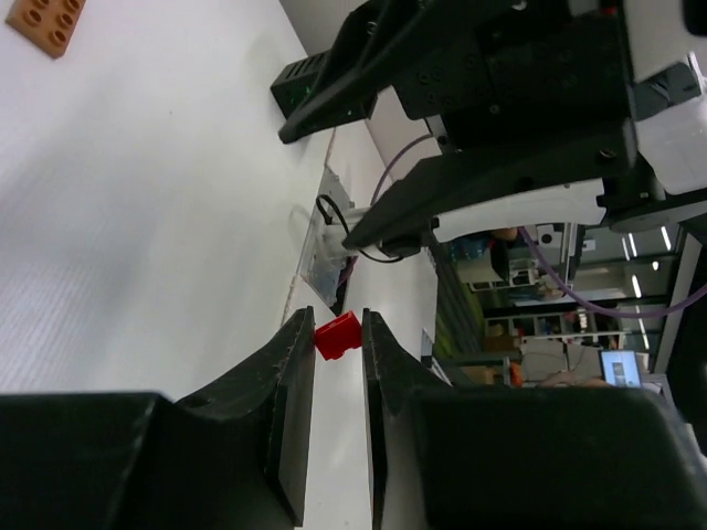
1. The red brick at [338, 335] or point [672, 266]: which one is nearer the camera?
The red brick at [338, 335]
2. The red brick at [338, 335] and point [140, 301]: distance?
Approx. 9.8 inches
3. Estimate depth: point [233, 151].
Approx. 18.4 inches
